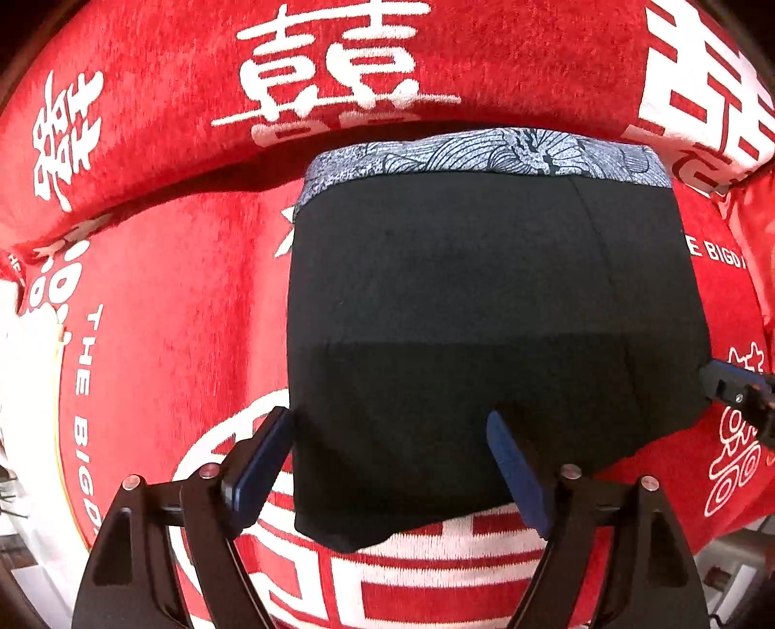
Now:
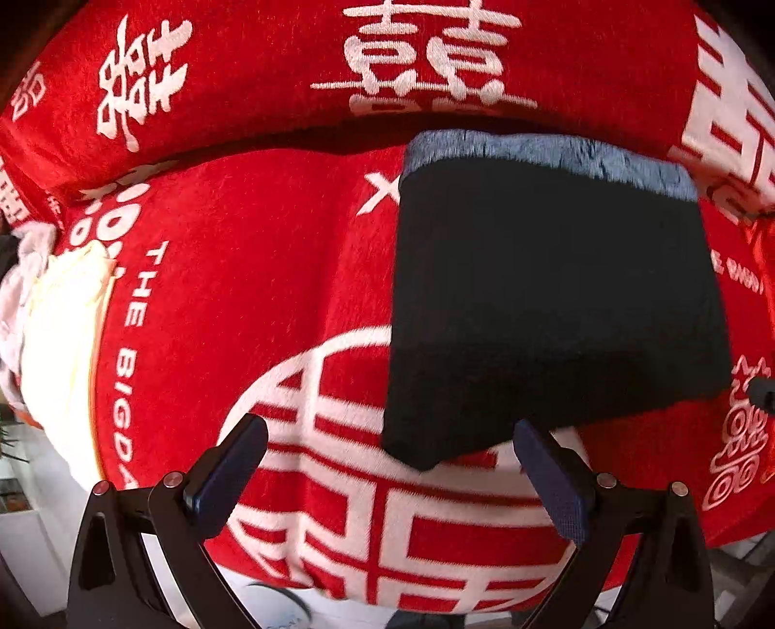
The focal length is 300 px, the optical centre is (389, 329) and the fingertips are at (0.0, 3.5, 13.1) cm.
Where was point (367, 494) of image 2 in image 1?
[312, 561]
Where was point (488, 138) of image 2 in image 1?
[394, 149]
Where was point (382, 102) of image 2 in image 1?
[285, 128]
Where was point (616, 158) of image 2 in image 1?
[567, 147]
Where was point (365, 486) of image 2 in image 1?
[308, 553]
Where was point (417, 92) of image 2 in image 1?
[320, 110]
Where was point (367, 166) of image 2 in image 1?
[283, 200]
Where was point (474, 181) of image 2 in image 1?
[379, 203]
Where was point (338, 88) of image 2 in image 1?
[238, 120]
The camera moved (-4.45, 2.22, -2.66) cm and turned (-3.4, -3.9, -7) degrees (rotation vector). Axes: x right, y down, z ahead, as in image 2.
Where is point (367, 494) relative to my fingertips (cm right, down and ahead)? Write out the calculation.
In image 1: (312, 561)
Lens distortion: too large to triangulate
Depth by eye: about 19.4 cm
Right of the camera: about -1.6 cm
Down from the camera: about 12.0 cm
Offset = (right, down, depth) - fingertips = (-1.6, 12.0, 19.4) - (0.0, 3.5, 13.1) = (-1.6, 8.5, 6.3) cm
If I closed now, would that point be between the fingertips? no
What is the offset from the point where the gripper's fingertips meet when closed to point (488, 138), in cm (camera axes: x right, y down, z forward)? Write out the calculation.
In image 1: (394, 149)
Lens distortion: too large to triangulate
Depth by eye: about 15.9 cm
Right of the camera: about 6.5 cm
Down from the camera: about -12.5 cm
Offset = (right, down, depth) - fingertips = (6.5, -12.5, 15.9) - (0.0, 3.5, 13.1) = (6.5, -16.0, 2.8) cm
If I closed now, would that point be between the fingertips? no
